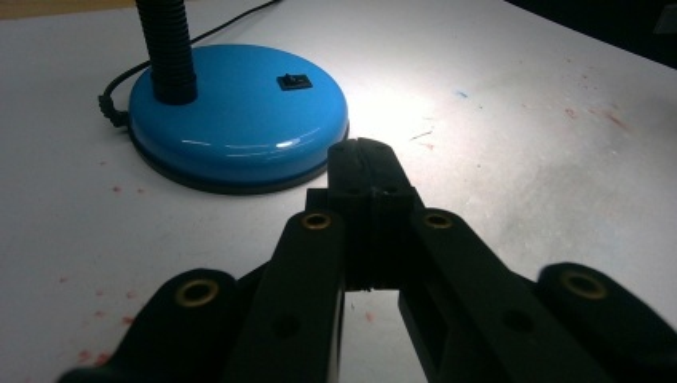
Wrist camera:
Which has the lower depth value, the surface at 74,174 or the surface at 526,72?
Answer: surface at 74,174
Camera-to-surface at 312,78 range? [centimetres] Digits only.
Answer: 24.9
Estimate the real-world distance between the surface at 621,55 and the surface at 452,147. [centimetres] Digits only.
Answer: 38.5
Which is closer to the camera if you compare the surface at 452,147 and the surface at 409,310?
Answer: surface at 409,310
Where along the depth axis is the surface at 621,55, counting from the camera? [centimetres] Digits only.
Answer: 45.9
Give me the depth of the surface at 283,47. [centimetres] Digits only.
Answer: 32.7
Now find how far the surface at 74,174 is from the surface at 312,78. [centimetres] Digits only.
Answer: 15.7
